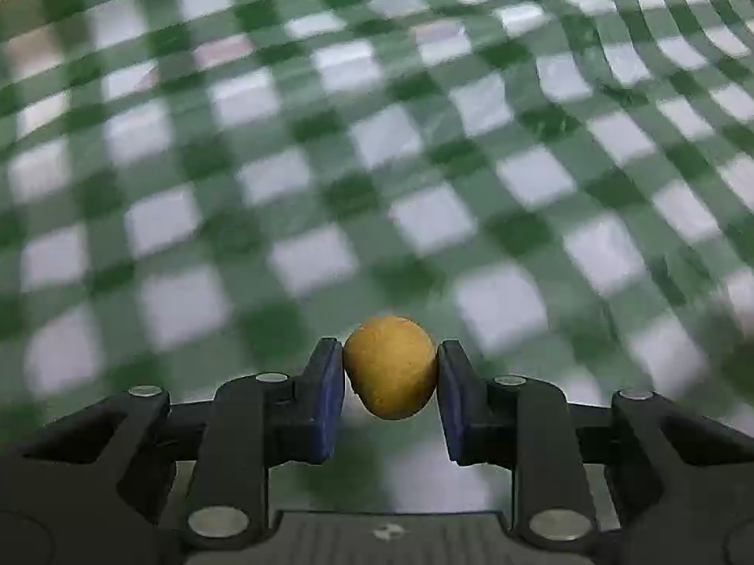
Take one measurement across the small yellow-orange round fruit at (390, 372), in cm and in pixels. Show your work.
Actual span ≈ 2.4 cm
Edge pixels: (390, 316), (390, 420)
Apparent span = 420 − 316 = 104 px
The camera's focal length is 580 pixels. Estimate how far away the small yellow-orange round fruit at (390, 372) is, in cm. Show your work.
Distance = focal length × actual span / apparent span = 580 × 2.4 / 104 = 13.4 cm
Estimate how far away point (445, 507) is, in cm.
18.9
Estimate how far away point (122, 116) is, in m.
0.298
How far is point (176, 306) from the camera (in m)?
0.237
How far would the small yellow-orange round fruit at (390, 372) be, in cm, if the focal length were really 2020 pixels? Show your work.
Distance = focal length × actual span / apparent span = 2020 × 2.4 / 104 = 46.6 cm
